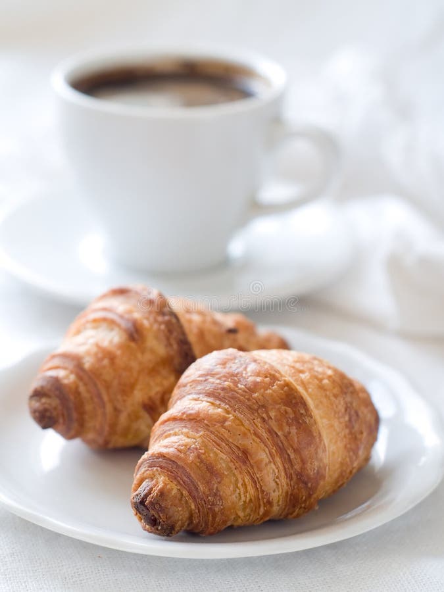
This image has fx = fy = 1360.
> how wide the cup handle seen at x=308, y=189 is? Answer in centimeters. Write numbers in words.
three centimetres
> quick check: the cup handle seen at x=308, y=189 or the flaky croissant crust seen at x=129, y=364 closer to cam?
the flaky croissant crust
> Hey, how wide's the white coffee cup seen at x=176, y=158? Answer in centimeters. Write numbers in words.
eight centimetres
> What's your best estimate of how long the coffee crema seen at x=173, y=83 is? Answer in centimeters. Write numbers in words.
seven centimetres
> How far does the white coffee cup seen at x=176, y=158 lie from the point of view of this shot? Answer in centimeters. Write numbers in words.
forty-eight centimetres
> Tell me the distance between the white coffee cup seen at x=176, y=158 and the cup handle seen at x=308, y=189. Answer in centimeters. Write numbers in words.
seven centimetres
> Distance from camera: which is greater, the croissant tip seen at x=150, y=512 or the coffee crema seen at x=173, y=83?
the coffee crema
